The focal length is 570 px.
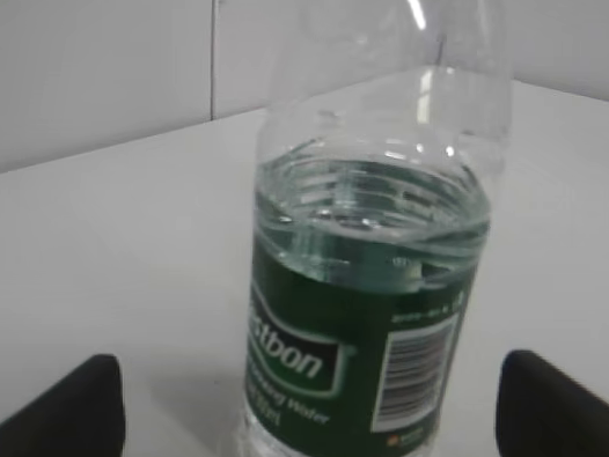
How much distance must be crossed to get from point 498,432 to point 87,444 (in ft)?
0.27

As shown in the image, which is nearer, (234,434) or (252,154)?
(234,434)

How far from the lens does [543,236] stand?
33.1 centimetres

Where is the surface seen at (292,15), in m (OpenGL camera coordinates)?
(-0.011, 0.190, -0.509)

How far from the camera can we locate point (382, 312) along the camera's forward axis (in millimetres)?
124

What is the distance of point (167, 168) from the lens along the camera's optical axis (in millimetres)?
373

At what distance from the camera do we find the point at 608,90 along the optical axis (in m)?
0.66

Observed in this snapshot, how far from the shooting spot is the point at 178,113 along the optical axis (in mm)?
448

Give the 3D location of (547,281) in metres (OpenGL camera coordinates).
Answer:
(0.121, -0.027, -0.288)

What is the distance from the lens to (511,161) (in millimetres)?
442

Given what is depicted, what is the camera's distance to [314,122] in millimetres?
496

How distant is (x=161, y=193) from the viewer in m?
0.34

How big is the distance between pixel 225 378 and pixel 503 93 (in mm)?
548

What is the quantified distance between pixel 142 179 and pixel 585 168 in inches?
12.85

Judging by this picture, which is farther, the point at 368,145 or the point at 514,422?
the point at 368,145

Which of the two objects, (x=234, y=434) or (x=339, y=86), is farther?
(x=339, y=86)

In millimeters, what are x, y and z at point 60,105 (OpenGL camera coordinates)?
(-157, 79, -367)

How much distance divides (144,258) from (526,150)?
1.081ft

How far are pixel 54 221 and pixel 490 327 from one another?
0.22m

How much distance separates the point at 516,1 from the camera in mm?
688

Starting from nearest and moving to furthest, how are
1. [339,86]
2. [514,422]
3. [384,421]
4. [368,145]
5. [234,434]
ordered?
[514,422]
[384,421]
[234,434]
[368,145]
[339,86]

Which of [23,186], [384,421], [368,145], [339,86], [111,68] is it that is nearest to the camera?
[384,421]

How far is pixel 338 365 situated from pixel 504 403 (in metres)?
0.04
